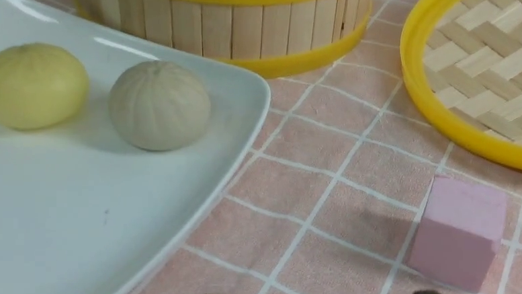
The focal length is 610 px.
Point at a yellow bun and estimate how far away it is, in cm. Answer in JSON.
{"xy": [32, 79], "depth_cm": 31.2}
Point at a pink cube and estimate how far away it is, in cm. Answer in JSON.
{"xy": [459, 232], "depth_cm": 26.5}
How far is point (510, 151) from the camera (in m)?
0.341
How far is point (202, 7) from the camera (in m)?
0.369
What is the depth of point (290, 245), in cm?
29.4
